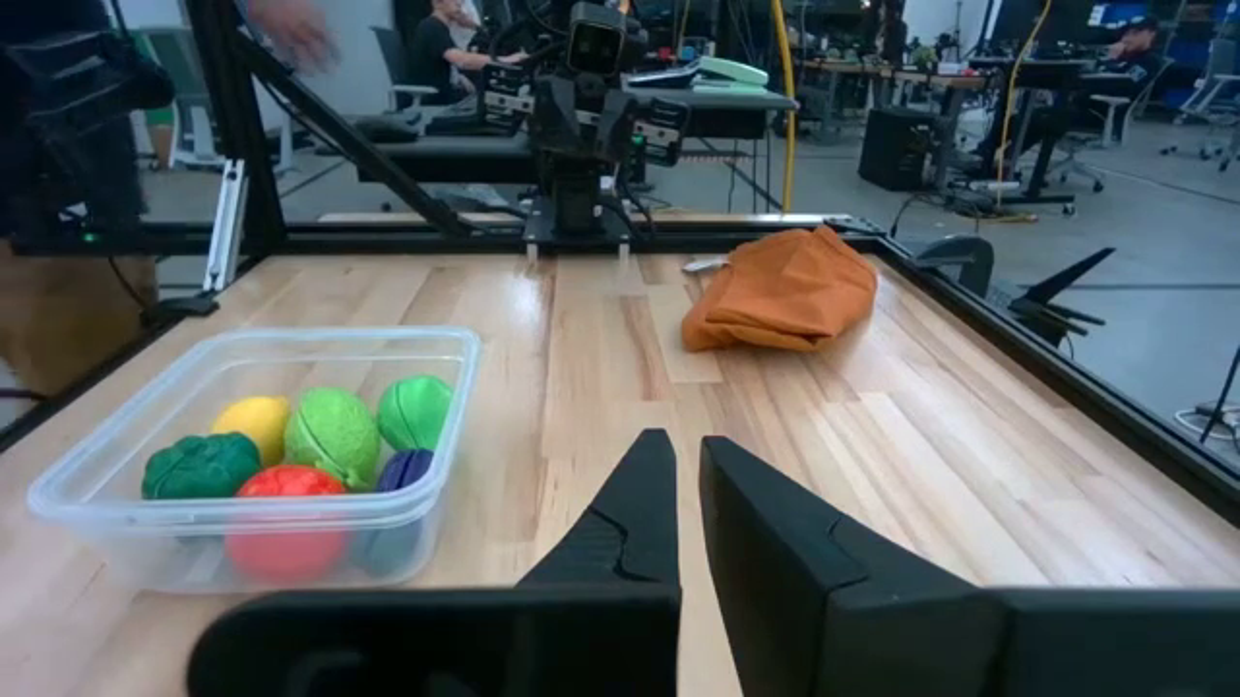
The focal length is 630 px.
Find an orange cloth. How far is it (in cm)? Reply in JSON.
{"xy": [789, 293], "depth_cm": 58.3}
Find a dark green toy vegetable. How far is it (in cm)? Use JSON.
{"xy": [200, 467], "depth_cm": 29.9}
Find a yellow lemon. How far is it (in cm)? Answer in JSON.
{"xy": [256, 417], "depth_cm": 35.4}
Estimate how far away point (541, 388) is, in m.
0.472
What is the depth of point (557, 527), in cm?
34.1
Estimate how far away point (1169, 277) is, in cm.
310.8
